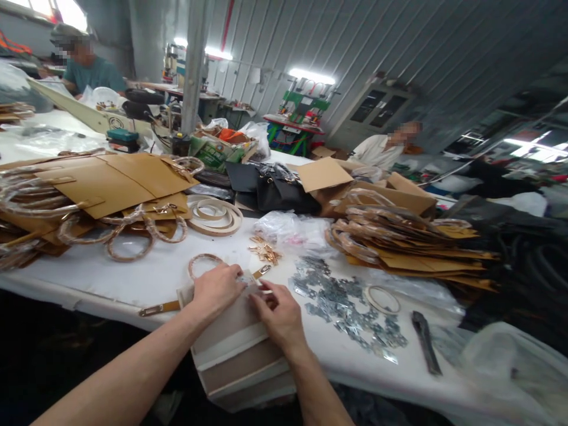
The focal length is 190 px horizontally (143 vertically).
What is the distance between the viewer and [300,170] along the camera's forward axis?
2.877ft

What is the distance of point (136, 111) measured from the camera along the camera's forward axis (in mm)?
718

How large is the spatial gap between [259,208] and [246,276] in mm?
343

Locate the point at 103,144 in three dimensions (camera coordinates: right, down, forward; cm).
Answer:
(-85.2, -44.5, 70.2)

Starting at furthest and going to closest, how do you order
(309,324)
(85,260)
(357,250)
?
(357,250), (309,324), (85,260)

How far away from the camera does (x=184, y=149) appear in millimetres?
703

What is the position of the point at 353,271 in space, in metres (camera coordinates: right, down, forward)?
(0.203, 0.242, 0.655)

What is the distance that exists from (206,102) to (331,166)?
4.327 metres

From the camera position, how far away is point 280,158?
60.37 inches

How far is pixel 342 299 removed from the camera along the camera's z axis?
0.541 meters

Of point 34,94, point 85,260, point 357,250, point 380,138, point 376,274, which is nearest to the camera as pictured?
point 85,260

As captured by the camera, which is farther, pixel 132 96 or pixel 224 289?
pixel 132 96

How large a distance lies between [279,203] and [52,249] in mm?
603

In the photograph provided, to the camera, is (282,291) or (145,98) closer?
(282,291)

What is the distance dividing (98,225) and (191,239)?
0.748 feet

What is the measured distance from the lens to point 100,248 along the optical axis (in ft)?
1.080

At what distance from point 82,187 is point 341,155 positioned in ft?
12.385

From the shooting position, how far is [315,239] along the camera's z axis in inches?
24.11

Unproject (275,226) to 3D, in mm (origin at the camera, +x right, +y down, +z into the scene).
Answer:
(-30, 56, 603)

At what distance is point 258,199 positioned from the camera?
27.49 inches

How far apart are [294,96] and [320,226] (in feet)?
11.939

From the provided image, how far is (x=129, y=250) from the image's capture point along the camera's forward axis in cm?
35.7

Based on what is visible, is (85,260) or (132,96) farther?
(132,96)
